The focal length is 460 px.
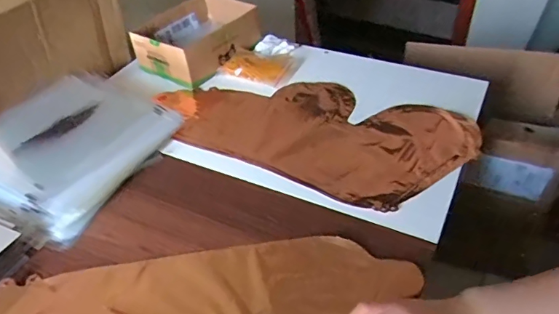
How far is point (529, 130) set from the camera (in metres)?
0.907

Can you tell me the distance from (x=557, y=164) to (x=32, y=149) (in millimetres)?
764

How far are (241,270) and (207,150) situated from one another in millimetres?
201

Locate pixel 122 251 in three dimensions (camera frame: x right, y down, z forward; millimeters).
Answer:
(-172, 104, 501)

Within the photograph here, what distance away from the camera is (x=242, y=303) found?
1.461 feet

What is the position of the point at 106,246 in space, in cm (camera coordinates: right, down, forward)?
(-19.1, 10.0, 50.6)

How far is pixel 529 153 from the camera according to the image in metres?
0.719

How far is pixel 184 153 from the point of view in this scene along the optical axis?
2.044 feet

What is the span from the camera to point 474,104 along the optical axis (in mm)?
775

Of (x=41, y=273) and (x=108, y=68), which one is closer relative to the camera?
(x=41, y=273)

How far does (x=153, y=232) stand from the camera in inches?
20.37

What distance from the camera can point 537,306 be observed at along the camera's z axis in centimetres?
38.9

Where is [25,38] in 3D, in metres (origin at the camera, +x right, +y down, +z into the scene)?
(-0.343, -0.161, 0.625)

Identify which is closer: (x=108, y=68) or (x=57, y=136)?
(x=57, y=136)

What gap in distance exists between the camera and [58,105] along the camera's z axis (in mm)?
664

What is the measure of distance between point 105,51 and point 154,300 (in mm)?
470

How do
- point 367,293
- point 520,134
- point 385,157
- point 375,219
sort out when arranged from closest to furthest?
point 367,293
point 375,219
point 385,157
point 520,134

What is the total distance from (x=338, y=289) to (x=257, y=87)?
1.244 ft

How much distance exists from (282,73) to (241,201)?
0.289 m

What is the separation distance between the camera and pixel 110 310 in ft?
1.458

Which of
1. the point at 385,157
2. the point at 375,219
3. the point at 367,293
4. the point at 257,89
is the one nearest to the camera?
the point at 367,293

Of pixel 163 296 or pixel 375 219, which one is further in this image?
pixel 375 219

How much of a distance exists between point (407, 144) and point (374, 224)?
0.151 metres
